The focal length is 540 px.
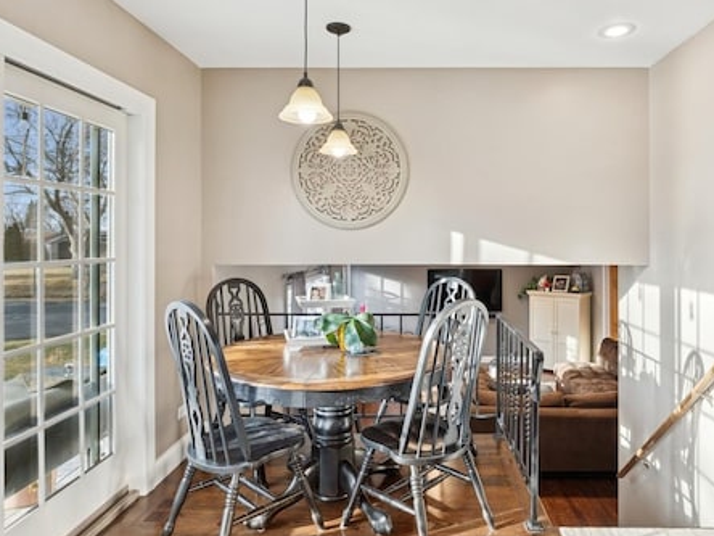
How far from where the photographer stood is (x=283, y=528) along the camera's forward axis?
2.41 m

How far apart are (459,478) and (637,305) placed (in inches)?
74.4

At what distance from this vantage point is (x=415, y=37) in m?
2.92

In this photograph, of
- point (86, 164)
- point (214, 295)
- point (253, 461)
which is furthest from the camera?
point (214, 295)

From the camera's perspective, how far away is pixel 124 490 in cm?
287

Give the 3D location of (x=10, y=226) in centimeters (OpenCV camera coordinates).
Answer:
(-128, -16, 215)

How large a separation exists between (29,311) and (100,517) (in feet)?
3.34

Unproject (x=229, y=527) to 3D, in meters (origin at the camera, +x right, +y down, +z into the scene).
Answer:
(-0.45, 0.93, 2.05)

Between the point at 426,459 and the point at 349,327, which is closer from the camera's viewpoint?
the point at 426,459

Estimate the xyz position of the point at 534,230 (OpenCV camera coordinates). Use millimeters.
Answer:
(1184, -247, 3478)

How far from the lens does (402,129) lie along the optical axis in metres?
3.53

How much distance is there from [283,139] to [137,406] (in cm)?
182

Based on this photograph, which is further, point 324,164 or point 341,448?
point 324,164

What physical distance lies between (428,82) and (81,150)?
6.81ft

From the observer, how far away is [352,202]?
3.59 meters

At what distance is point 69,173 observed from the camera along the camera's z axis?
8.10 feet

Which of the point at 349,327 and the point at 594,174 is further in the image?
the point at 594,174

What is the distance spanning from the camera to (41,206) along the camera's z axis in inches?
90.7

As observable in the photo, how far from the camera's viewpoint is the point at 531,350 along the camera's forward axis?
2.32 metres

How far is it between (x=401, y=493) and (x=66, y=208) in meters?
1.98

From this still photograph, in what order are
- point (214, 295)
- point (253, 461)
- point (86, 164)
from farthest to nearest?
1. point (214, 295)
2. point (86, 164)
3. point (253, 461)

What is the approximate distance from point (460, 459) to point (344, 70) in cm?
252

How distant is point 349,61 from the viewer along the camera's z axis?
11.0 feet
